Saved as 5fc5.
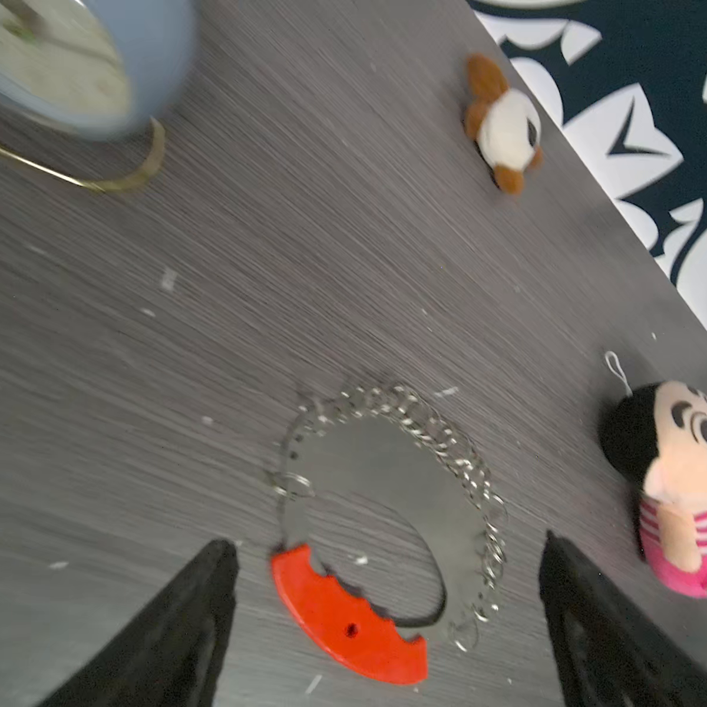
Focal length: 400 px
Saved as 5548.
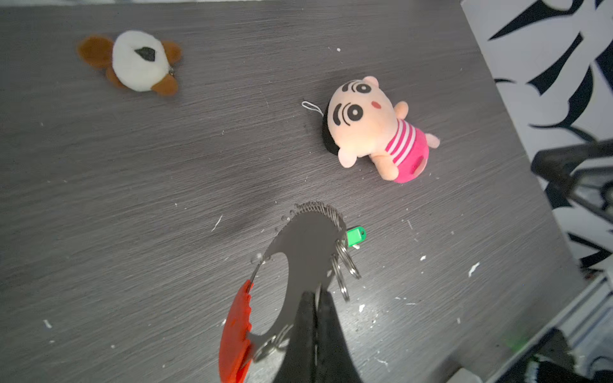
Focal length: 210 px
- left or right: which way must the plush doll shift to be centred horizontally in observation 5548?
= right
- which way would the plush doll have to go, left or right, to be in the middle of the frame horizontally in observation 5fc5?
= left
